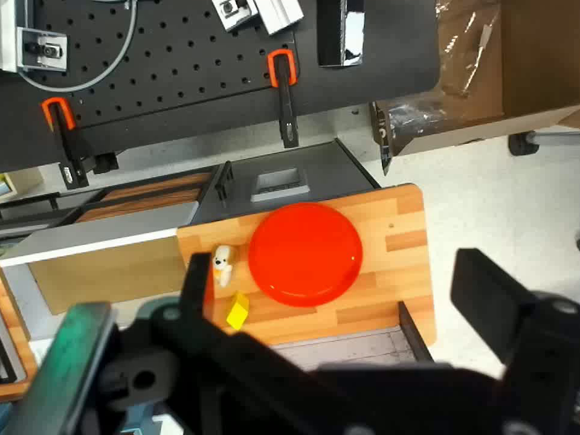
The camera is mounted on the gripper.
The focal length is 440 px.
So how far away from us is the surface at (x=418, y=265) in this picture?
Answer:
29.0 inches
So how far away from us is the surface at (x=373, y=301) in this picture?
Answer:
29.8 inches
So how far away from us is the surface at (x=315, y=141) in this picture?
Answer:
48.7 inches
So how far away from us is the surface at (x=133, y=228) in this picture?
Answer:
30.2 inches
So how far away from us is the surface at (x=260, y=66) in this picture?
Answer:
19.6 inches
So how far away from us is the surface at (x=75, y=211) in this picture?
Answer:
38.6 inches
